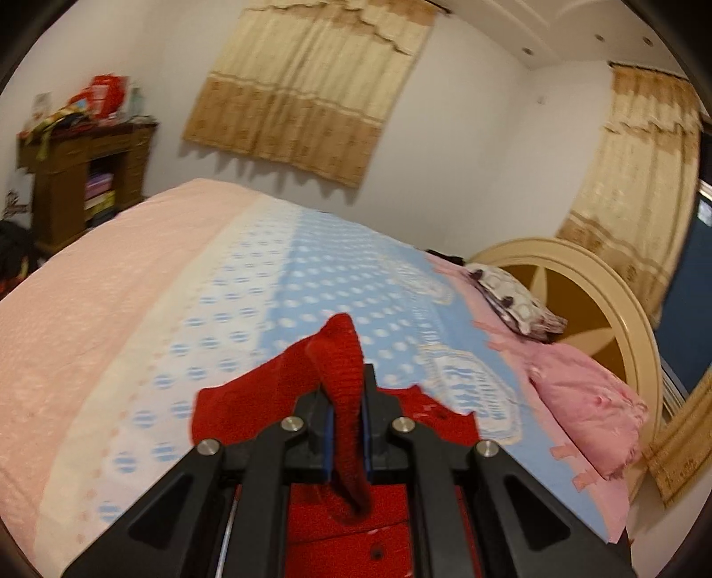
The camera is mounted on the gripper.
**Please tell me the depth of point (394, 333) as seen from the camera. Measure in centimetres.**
66.3 centimetres

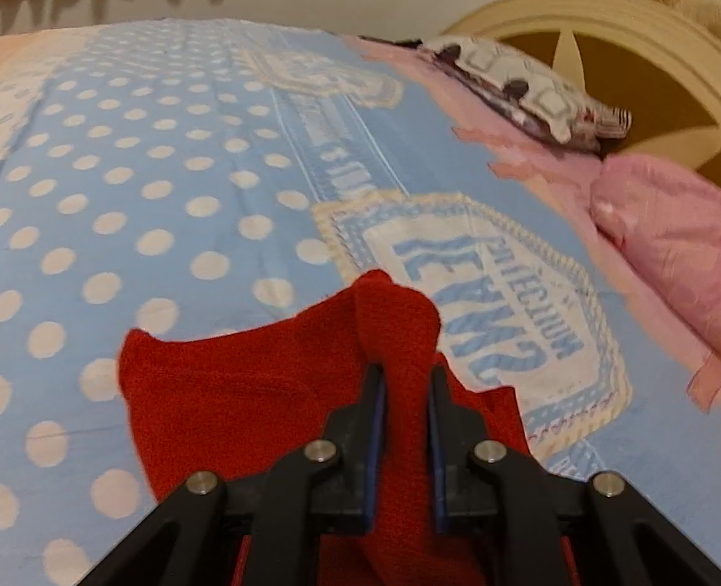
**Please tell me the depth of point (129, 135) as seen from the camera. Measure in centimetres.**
36.8 centimetres

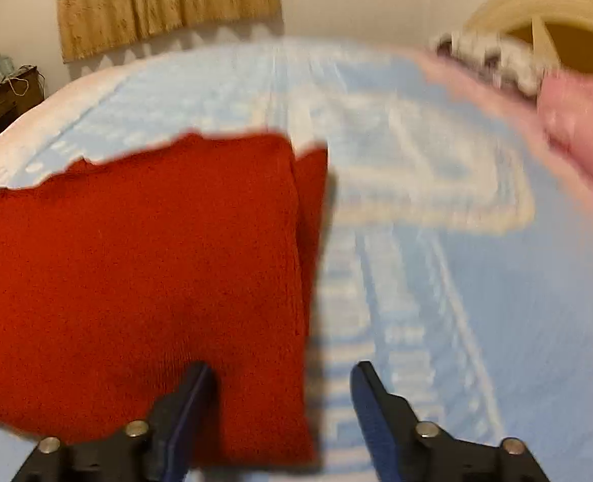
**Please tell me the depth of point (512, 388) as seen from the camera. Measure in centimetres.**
10.7 centimetres

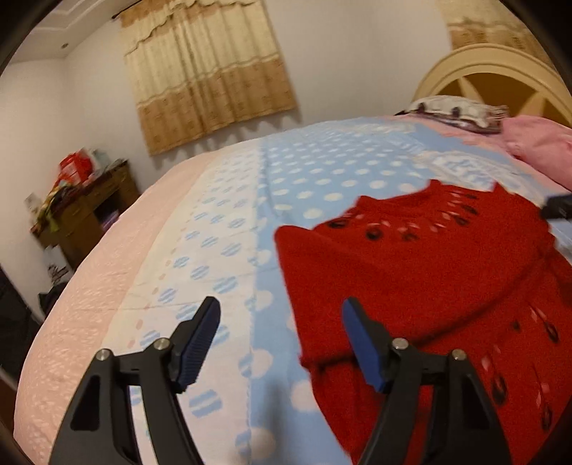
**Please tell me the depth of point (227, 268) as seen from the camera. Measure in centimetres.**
28.4 centimetres

